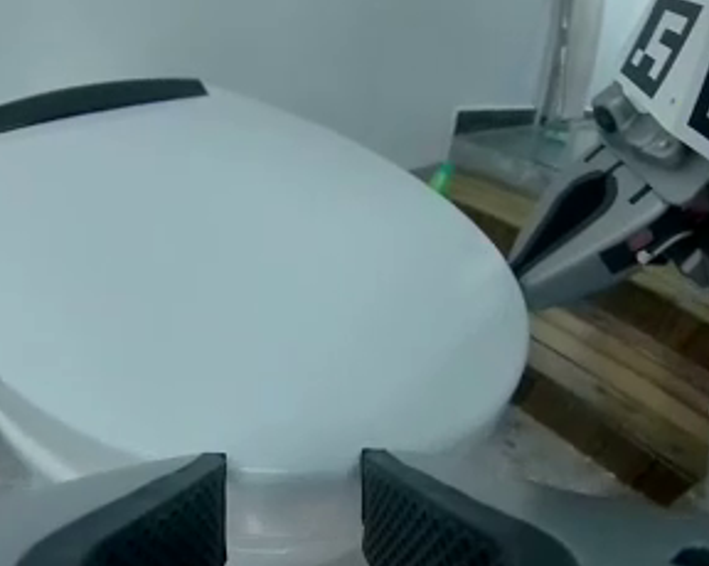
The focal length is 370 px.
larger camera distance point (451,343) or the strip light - strip light not visible
dark hinge strip (x, y) - (80,109)
